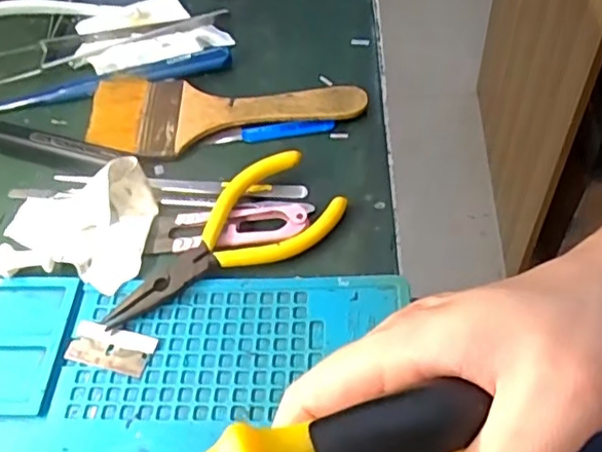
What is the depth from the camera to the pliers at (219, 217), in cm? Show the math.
Edge pixels: (112, 329), (291, 149)
Actual size across the line of sight ≈ 12.5 cm
Apparent size = √((291 − 112)² + (329 − 149)²) = 254 px
Focal length ≈ 620 px
Depth = focal length × actual size ÷ apparent size = 620 × 12.5 ÷ 254 = 30.5 cm
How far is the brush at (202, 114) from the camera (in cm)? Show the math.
Edge pixels: (92, 105), (361, 114)
Actual size across the line of sight ≈ 16.0 cm
Apparent size = √((361 − 92)² + (114 − 105)²) = 269 px
Depth = focal length × actual size ÷ apparent size = 620 × 16.0 ÷ 269 = 36.9 cm
